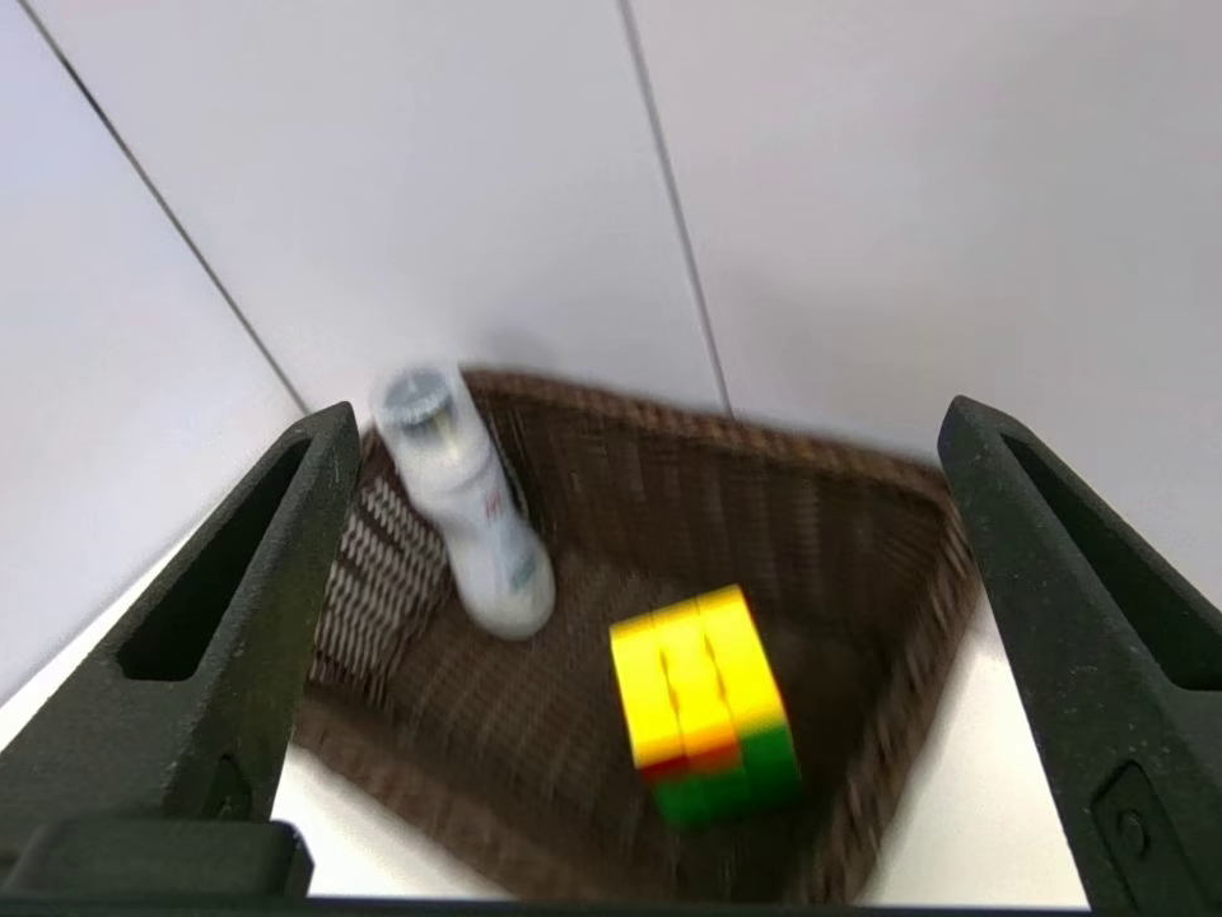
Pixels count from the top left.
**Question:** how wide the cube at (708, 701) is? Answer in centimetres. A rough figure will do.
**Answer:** 6

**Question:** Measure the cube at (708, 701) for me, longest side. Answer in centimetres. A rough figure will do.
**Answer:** 9

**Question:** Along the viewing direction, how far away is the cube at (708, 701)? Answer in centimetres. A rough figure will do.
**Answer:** 30

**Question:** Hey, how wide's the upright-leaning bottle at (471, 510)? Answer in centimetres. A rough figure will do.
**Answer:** 4

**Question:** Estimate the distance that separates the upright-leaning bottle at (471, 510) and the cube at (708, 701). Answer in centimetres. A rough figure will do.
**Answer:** 13

